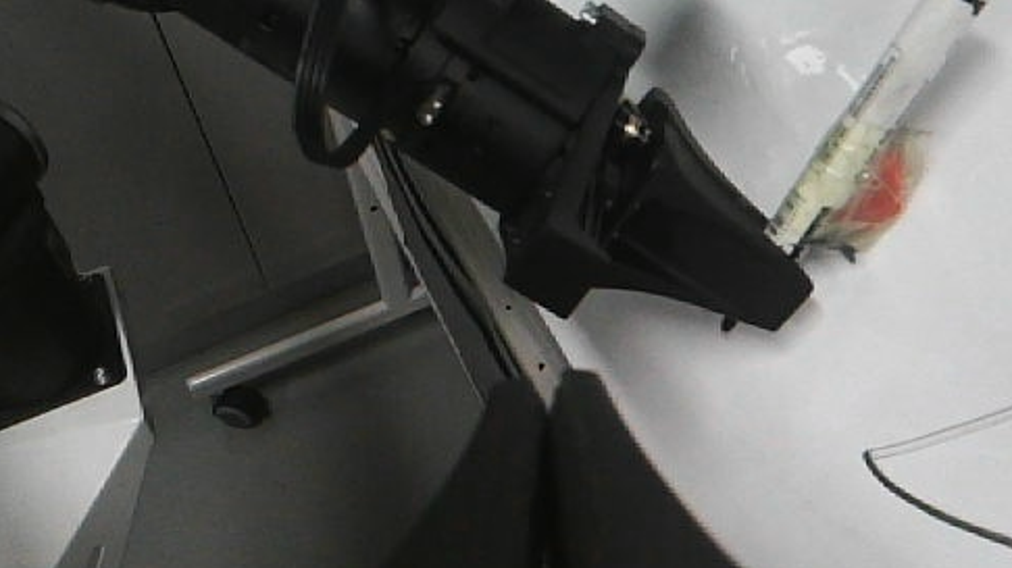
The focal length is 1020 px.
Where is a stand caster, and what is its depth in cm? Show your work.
Location: (242, 408)
Edge pixels: (213, 406), (269, 406)
Size in the image = 269 − 213 = 56 px
Real size ≈ 7.3 cm
Distance from the camera = focal length × real size / size in the image = 1020 × 7.3 / 56 = 133.0 cm
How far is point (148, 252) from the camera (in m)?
1.302
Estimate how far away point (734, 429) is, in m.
0.342
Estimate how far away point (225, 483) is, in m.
1.345
